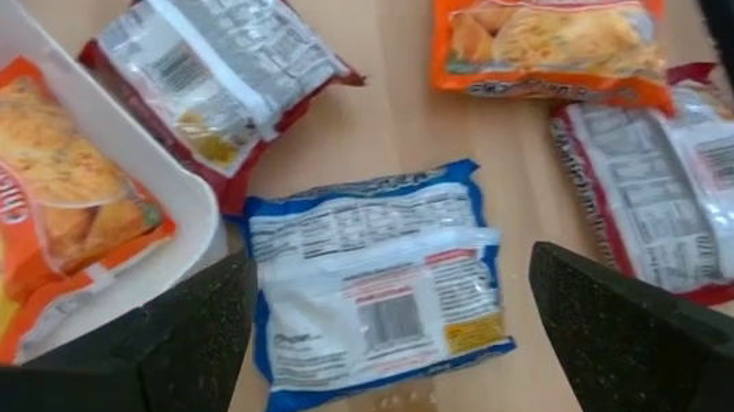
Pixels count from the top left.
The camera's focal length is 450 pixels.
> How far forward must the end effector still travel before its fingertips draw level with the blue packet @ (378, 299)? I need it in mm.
94 millimetres
